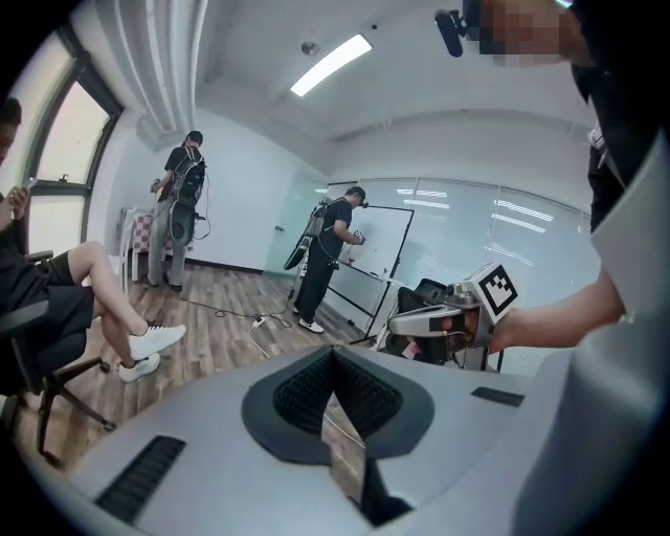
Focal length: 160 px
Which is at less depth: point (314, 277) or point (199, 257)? point (314, 277)
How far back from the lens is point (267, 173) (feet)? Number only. 7.9
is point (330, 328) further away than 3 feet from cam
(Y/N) Y
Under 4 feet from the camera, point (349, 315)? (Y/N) N
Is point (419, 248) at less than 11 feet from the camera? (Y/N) Y
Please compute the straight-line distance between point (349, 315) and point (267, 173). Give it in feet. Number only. 9.2
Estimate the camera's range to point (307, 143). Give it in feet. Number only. 8.6
